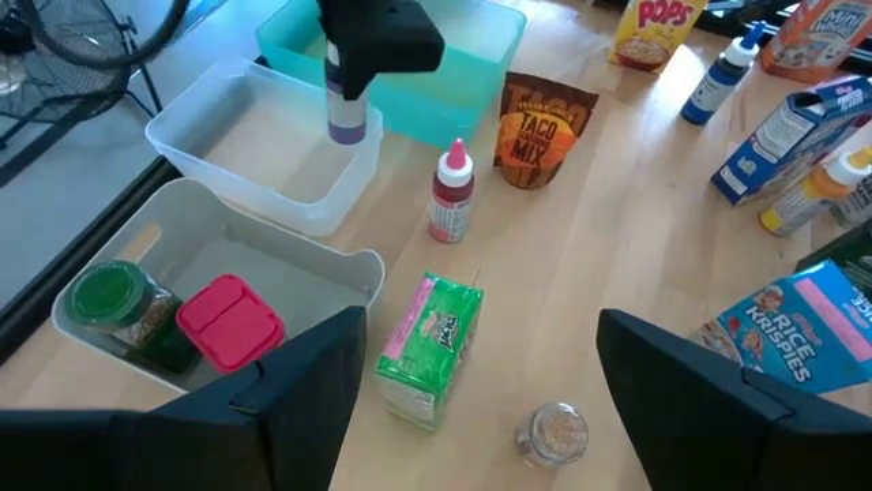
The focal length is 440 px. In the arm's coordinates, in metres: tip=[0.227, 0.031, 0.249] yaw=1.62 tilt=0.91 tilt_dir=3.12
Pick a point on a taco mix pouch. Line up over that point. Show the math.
Taco mix pouch: at (547, 108)
Going straight down, the gripper lands at: (424, 461)
Gap right in the picture ≈ 0.097 m
Gap up in the picture ≈ 0.268 m
Picture right, in the arm's axes = (cos(yaw), sin(yaw)) = (cos(1.62), sin(1.62)) = (-0.049, 0.999)
Picture up, in the arm's axes = (-sin(yaw), cos(yaw)) = (-0.999, -0.049)
Move = gap right × picture right + gap up × picture up = 0.097 × (-0.049, 0.999) + 0.268 × (-0.999, -0.049) = (-0.272, 0.084) m
Target = tip + move = (0.227, 0.031) + (-0.272, 0.084) = (-0.045, 0.115) m
Length of the move = √((-0.272)² + 0.084²) = 0.285 m
Lined up before the move (within 0.02 m)? 0.285 ≥ 0.02, so no
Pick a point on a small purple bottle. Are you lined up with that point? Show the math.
Small purple bottle: at (346, 111)
Going straight down, the gripper lands at: (424, 461)
Gap right in the picture ≈ -0.075 m
Gap up in the picture ≈ 0.256 m
Picture right, in the arm's axes = (cos(yaw), sin(yaw)) = (cos(1.62), sin(1.62)) = (-0.049, 0.999)
Picture up, in the arm's axes = (-sin(yaw), cos(yaw)) = (-0.999, -0.049)
Move = gap right × picture right + gap up × picture up = -0.075 × (-0.049, 0.999) + 0.256 × (-0.999, -0.049) = (-0.252, -0.087) m
Target = tip + move = (0.227, 0.031) + (-0.252, -0.087) = (-0.025, -0.056) m
Length of the move = √((-0.252)² + (-0.087)²) = 0.267 m
Lined up (within 0.02 m)? 0.267 ≥ 0.02, so no
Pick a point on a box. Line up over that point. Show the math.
Box: at (807, 127)
Going straight down, the gripper lands at: (424, 461)
Gap right in the picture ≈ 0.317 m
Gap up in the picture ≈ 0.245 m
Picture right, in the arm's axes = (cos(yaw), sin(yaw)) = (cos(1.62), sin(1.62)) = (-0.049, 0.999)
Picture up, in the arm's axes = (-sin(yaw), cos(yaw)) = (-0.999, -0.049)
Move = gap right × picture right + gap up × picture up = 0.317 × (-0.049, 0.999) + 0.245 × (-0.999, -0.049) = (-0.260, 0.305) m
Target = tip + move = (0.227, 0.031) + (-0.260, 0.305) = (-0.033, 0.336) m
Length of the move = √((-0.260)² + 0.305²) = 0.401 m
Lined up before the move (within 0.02 m)? 0.401 ≥ 0.02, so no
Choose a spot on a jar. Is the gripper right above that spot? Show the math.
Jar: at (123, 306)
Going straight down, the gripper lands at: (424, 461)
Gap right in the picture ≈ -0.188 m
Gap up in the picture ≈ 0.069 m
Picture right, in the arm's axes = (cos(yaw), sin(yaw)) = (cos(1.62), sin(1.62)) = (-0.049, 0.999)
Picture up, in the arm's axes = (-sin(yaw), cos(yaw)) = (-0.999, -0.049)
Move = gap right × picture right + gap up × picture up = -0.188 × (-0.049, 0.999) + 0.069 × (-0.999, -0.049) = (-0.060, -0.191) m
Target = tip + move = (0.227, 0.031) + (-0.060, -0.191) = (0.167, -0.160) m
Length of the move = √((-0.060)² + (-0.191)²) = 0.200 m
Lined up (within 0.02 m)? 0.200 ≥ 0.02, so no
